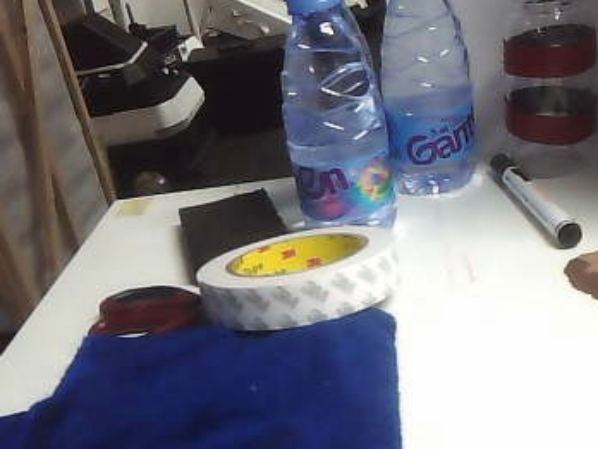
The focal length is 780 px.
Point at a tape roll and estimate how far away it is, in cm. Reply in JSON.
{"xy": [291, 281], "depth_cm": 40.7}
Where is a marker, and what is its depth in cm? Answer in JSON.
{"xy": [566, 231], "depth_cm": 48.3}
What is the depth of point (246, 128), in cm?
353.2
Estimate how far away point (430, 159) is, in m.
0.575
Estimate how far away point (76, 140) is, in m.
2.309
